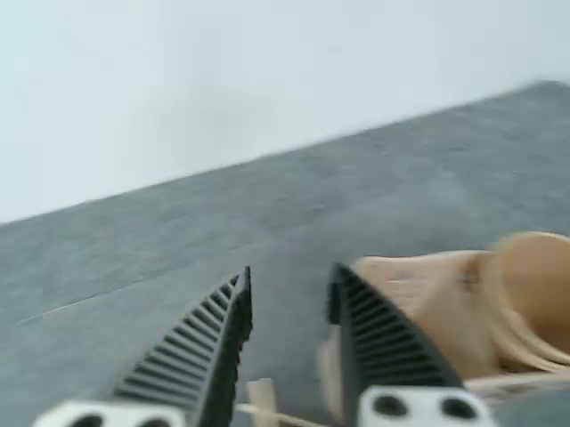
more remote of the spot at (147,128) and the spot at (172,37): The spot at (147,128)
depth reading for the spot at (185,222): 41.1 centimeters
straight-line distance the spot at (150,369) to the spot at (411,199): 39.7 centimeters
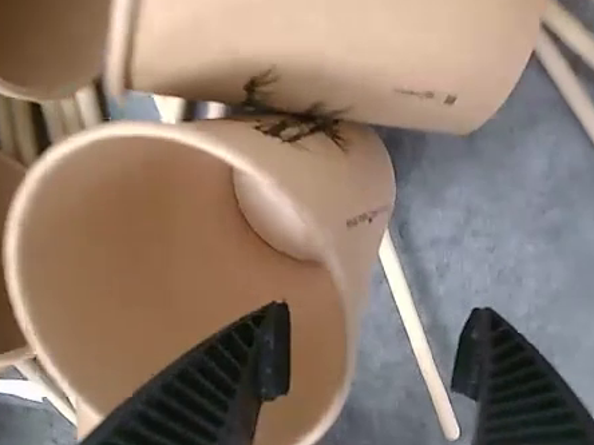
more remote of the spot at (217,84) and the spot at (426,250): The spot at (426,250)
depth reading for the spot at (454,433): 22.5 centimeters
straight-line distance the spot at (204,349) to the spot at (454,433): 14.8 centimeters
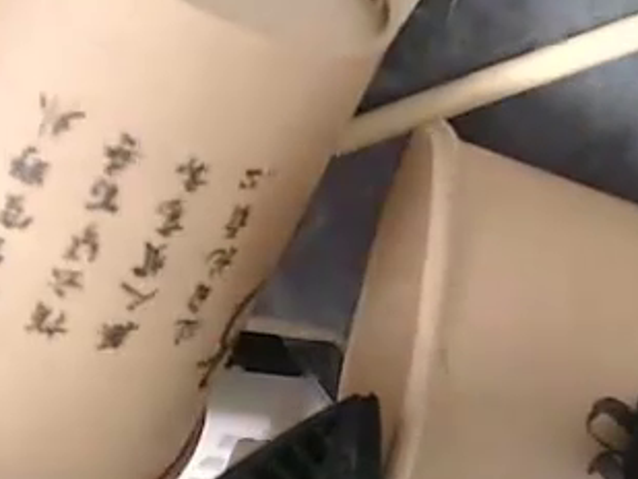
more remote of the spot at (120,120) and the spot at (506,473): The spot at (506,473)
depth reading for the spot at (608,174): 16.3 centimeters
straight-line distance the spot at (608,174) to the spot at (506,473): 6.2 centimeters
